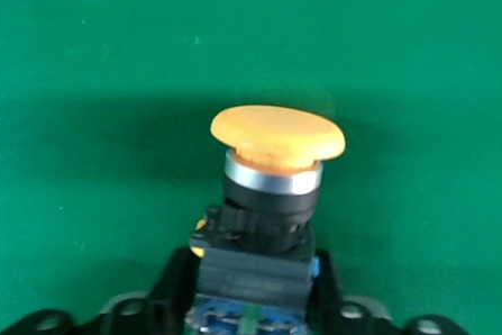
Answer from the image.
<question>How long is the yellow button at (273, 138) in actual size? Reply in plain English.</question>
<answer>The longest measurement of the yellow button at (273, 138) is around 3.8 centimeters.</answer>
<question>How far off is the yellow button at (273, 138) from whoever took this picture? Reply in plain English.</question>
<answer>The yellow button at (273, 138) has a depth from the camera of 12.0 centimeters.</answer>
